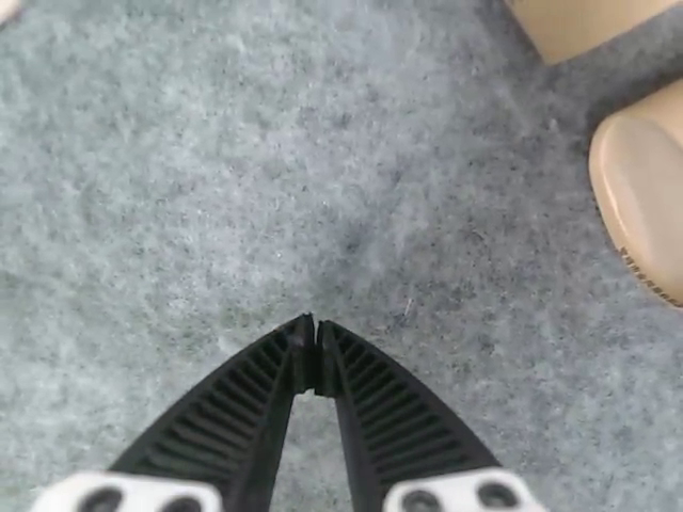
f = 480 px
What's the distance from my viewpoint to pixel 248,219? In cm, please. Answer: 14 cm.
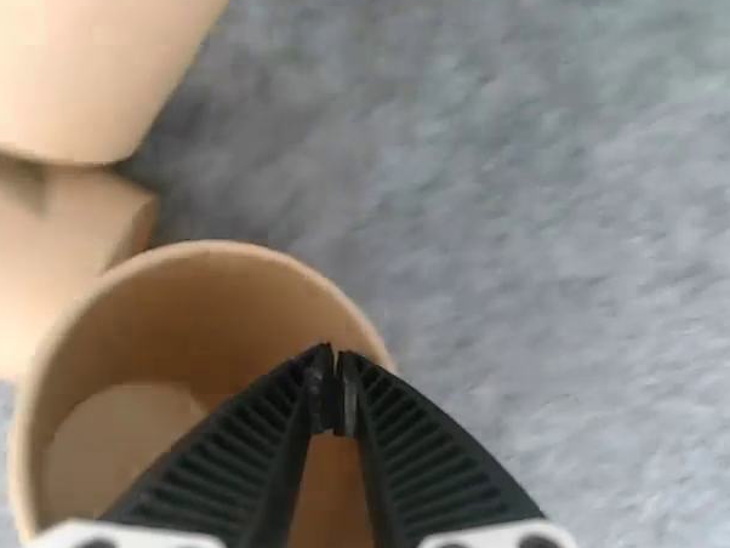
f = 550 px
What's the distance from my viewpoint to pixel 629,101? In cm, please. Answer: 14 cm.
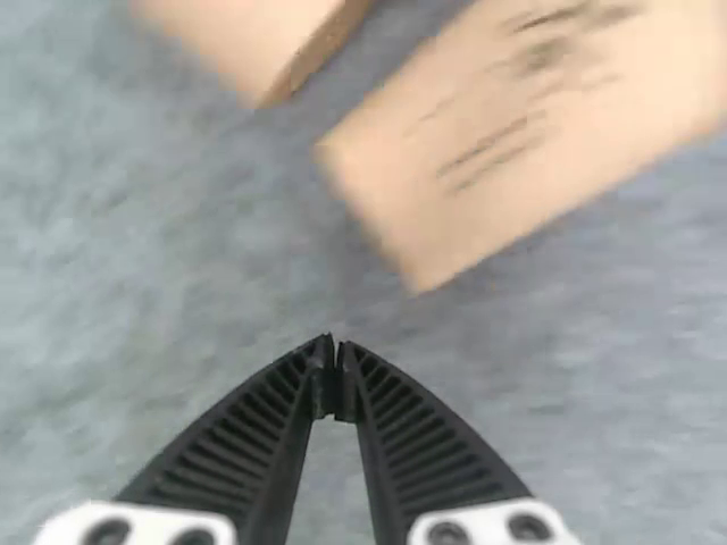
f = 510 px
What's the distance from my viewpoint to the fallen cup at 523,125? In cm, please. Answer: 12 cm.
